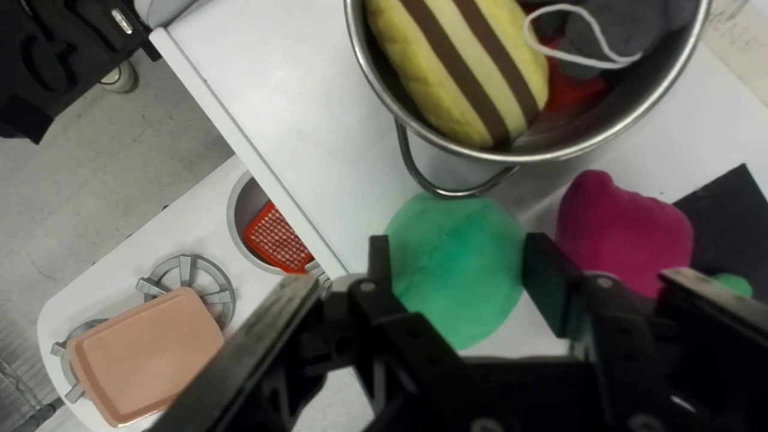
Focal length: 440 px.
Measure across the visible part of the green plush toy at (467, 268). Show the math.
Actual span ~ 6.2 cm
Opposite edges: (399, 210), (514, 308)
Span in pixels = sqrt((514 - 399)**2 + (308 - 210)**2) = 151 px
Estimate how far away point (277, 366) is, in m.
0.093
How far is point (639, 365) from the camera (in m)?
0.086
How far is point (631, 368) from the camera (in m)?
0.084
